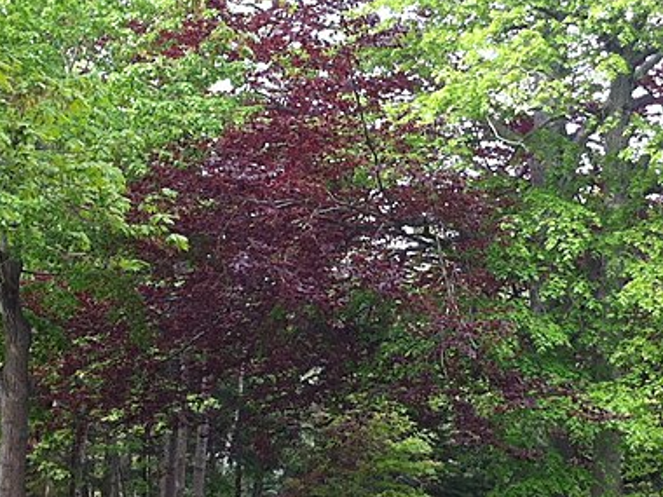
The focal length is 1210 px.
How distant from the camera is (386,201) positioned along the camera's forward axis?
13296mm

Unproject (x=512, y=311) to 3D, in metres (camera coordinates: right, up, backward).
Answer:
(1.90, -0.67, -13.08)

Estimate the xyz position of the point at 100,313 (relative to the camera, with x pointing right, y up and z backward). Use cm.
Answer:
(-287, -80, -1483)

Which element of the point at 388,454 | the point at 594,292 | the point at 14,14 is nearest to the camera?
the point at 14,14

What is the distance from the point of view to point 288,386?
14.4 meters

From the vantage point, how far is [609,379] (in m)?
13.8

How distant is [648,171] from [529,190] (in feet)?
4.36

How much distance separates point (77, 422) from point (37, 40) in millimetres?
5799

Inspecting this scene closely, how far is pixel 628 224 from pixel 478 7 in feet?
9.50

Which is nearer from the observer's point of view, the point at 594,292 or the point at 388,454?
the point at 594,292

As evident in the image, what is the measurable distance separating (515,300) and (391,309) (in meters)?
1.42

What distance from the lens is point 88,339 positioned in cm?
1490

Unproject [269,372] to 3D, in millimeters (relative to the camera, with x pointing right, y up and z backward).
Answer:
(-733, -1460, -14224)

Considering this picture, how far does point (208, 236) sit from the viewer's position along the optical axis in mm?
13212

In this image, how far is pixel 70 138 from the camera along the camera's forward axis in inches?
375

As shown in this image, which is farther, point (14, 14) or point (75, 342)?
point (75, 342)

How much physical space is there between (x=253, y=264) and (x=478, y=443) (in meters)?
3.34

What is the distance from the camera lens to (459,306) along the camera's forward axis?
13.1m

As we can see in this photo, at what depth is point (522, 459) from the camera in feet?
44.4

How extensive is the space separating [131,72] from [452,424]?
5260 mm

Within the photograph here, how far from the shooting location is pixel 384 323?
13.9 m

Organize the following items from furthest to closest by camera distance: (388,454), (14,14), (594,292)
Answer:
1. (388,454)
2. (594,292)
3. (14,14)

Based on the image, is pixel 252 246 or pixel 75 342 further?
pixel 75 342
